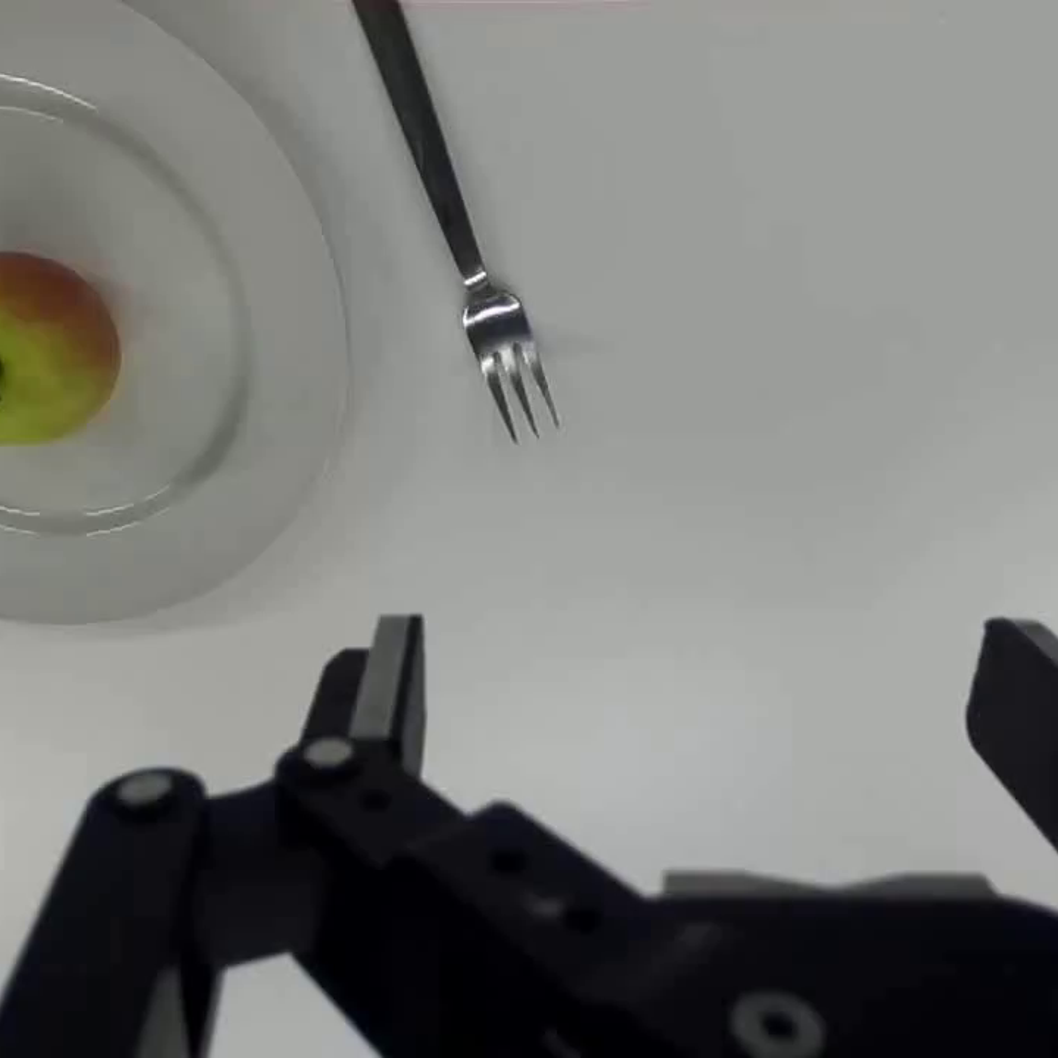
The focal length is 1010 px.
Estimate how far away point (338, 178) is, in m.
0.38
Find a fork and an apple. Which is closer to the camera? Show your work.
Fork: pixel (500, 335), depth ≈ 40.6 cm
Apple: pixel (11, 332), depth ≈ 33.1 cm
Compare the depths: 33.1 < 40.6
Closer to the camera: apple
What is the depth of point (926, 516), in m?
0.45
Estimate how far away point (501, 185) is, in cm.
38.2
